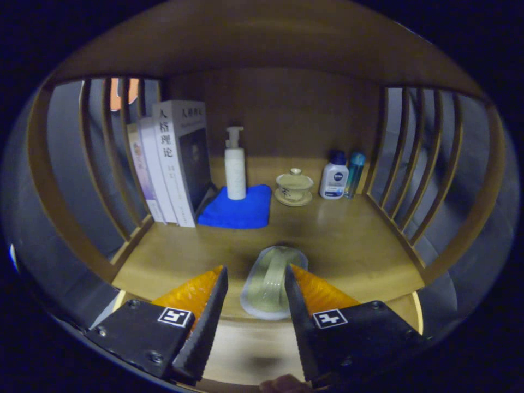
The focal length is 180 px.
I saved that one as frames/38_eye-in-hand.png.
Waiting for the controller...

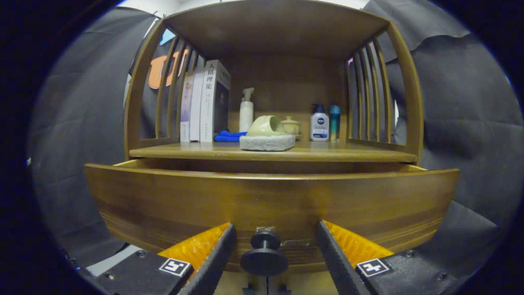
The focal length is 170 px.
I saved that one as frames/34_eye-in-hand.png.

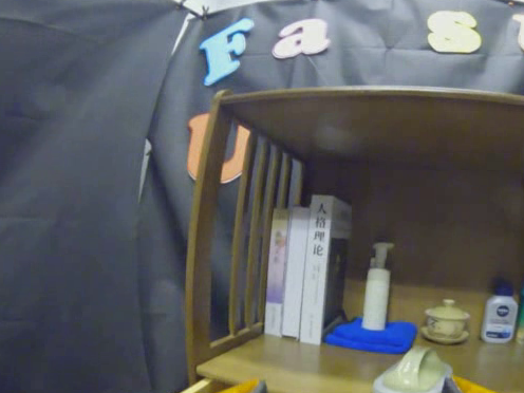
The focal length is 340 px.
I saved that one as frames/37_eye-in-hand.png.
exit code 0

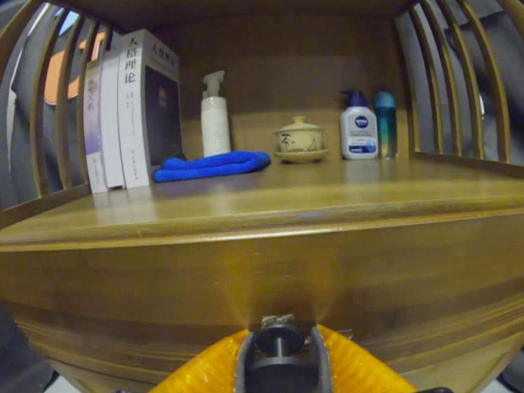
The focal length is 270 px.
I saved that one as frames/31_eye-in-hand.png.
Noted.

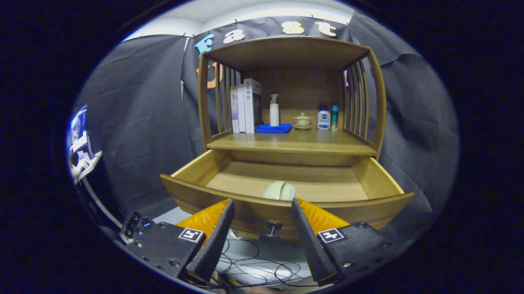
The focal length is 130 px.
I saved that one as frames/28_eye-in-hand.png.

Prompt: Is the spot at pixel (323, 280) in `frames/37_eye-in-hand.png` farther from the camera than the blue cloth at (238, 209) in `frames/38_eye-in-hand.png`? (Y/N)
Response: Y

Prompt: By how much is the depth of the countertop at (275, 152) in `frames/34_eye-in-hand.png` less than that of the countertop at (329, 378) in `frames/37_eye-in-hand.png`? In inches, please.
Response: 5.0 inches

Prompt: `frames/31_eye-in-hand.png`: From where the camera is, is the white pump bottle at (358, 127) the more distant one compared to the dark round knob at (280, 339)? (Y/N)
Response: Y

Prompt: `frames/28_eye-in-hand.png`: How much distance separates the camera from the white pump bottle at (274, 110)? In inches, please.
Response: approx. 23.8 inches

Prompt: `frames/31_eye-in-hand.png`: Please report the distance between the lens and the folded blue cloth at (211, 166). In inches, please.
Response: approx. 13.1 inches

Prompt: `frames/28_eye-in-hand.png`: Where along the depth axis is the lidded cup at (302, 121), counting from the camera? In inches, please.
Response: approx. 22.3 inches

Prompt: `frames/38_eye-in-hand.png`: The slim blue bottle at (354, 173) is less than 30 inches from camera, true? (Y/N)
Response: Y

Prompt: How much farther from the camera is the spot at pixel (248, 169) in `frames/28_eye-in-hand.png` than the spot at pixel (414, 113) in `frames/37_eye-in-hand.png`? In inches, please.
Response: 3.3 inches

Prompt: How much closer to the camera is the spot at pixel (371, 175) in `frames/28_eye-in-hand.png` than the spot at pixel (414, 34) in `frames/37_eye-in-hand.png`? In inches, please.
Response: 35.1 inches

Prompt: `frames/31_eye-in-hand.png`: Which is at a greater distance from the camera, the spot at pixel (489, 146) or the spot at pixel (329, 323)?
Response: the spot at pixel (489, 146)

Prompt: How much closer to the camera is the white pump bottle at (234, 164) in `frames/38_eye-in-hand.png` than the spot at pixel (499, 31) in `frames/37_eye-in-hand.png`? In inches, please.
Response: 24.7 inches

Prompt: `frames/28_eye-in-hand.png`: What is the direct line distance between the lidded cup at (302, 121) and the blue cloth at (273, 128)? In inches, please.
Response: approx. 5.6 inches

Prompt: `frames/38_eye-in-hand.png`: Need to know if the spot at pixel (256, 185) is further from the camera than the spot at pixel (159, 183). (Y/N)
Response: Y

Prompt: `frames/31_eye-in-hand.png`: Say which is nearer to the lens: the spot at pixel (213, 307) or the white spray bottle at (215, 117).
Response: the spot at pixel (213, 307)

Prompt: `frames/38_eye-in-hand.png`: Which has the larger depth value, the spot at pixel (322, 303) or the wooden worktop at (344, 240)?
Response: the wooden worktop at (344, 240)

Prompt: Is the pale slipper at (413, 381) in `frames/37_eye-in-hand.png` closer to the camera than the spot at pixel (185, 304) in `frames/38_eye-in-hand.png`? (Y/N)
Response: N

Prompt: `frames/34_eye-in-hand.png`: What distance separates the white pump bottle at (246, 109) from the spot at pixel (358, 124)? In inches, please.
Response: approx. 14.0 inches

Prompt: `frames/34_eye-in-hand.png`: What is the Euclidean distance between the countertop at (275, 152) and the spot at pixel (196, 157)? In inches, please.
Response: approx. 4.4 inches

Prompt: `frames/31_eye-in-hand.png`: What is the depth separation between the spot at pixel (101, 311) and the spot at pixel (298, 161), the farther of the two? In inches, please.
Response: approx. 10.1 inches

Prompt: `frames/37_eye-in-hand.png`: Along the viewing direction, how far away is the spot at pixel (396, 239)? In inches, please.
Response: approx. 24.2 inches

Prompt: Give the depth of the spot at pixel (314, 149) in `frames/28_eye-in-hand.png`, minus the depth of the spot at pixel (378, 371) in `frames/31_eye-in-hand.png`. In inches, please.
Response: 9.7 inches

